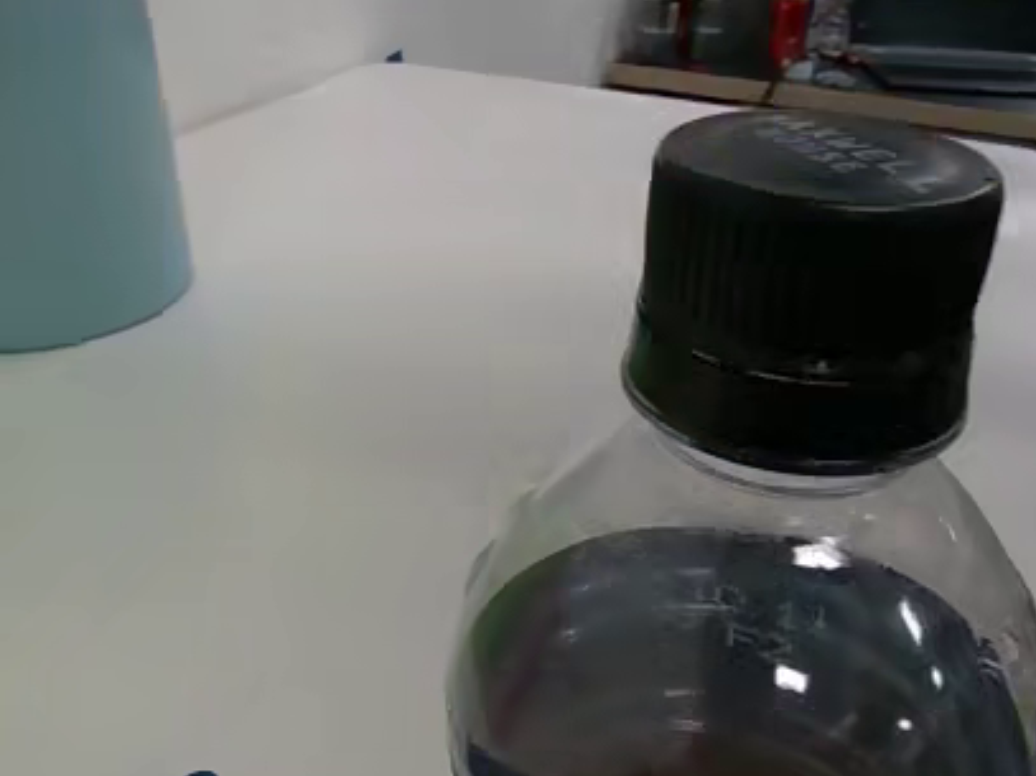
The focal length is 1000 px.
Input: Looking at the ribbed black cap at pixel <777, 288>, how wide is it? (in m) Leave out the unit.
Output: 0.03
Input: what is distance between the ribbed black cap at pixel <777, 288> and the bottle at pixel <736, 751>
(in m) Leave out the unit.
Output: 0.04
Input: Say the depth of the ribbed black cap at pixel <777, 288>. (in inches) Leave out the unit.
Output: 3
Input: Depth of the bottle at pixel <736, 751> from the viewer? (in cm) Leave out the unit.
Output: 9
